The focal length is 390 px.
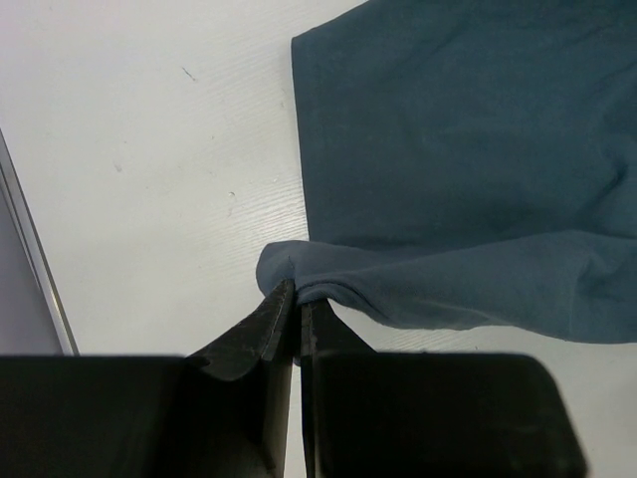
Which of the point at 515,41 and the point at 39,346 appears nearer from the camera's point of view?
the point at 515,41

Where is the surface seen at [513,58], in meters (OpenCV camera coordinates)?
(0.159, -0.150, 0.308)

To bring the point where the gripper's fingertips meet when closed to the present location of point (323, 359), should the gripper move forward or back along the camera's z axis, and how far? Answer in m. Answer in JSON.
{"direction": "back", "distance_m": 0.114}

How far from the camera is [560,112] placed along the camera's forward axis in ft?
0.992

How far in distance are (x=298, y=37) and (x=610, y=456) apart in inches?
17.32

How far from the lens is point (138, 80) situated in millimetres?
354

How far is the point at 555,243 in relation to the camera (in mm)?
284

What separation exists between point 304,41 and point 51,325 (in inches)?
14.06

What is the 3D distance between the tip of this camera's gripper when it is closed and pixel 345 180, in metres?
0.197

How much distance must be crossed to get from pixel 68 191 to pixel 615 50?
0.482 m

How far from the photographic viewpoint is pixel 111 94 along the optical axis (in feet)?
1.173

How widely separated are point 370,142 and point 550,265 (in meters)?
0.165

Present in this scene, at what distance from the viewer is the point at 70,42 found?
36.1cm

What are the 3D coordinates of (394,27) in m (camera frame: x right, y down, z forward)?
(0.066, -0.179, 0.316)

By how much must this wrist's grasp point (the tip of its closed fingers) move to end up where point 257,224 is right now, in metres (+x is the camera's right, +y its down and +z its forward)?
(-0.045, -0.035, 0.197)

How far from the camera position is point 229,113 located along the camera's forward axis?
0.346 metres

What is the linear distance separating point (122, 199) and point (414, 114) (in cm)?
27.2

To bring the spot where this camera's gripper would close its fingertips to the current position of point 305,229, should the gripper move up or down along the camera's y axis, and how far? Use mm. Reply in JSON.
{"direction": "up", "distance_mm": 31}

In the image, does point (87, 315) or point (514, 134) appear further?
point (87, 315)

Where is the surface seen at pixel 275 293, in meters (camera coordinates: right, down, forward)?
(-0.013, 0.016, 0.128)

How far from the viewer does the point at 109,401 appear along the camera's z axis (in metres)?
0.032

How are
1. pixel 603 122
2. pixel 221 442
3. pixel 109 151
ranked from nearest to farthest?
pixel 221 442 < pixel 603 122 < pixel 109 151

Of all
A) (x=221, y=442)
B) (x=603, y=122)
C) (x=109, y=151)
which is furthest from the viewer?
(x=109, y=151)

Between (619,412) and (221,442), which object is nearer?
(221,442)

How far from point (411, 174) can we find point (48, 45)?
359 mm

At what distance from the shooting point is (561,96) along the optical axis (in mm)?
303

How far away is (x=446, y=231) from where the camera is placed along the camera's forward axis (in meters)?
0.315
